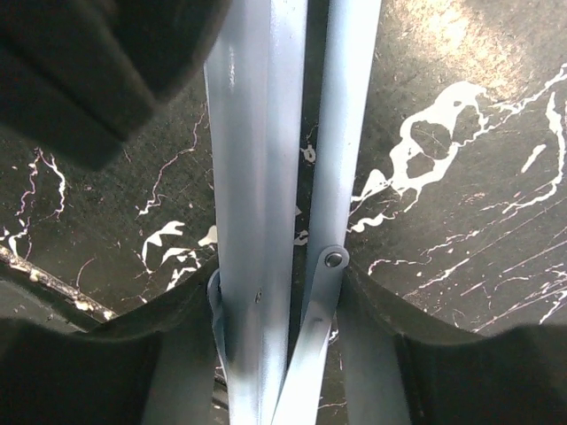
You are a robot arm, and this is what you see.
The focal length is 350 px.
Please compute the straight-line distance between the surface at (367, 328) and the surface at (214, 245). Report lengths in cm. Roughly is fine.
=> ~9 cm
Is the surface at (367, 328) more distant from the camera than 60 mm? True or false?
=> true
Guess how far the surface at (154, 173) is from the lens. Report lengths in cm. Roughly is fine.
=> ~14 cm
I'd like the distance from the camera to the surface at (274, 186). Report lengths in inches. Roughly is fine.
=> ~4 in
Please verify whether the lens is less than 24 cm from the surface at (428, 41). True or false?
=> true
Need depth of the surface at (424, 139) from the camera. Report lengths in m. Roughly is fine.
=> ~0.12 m
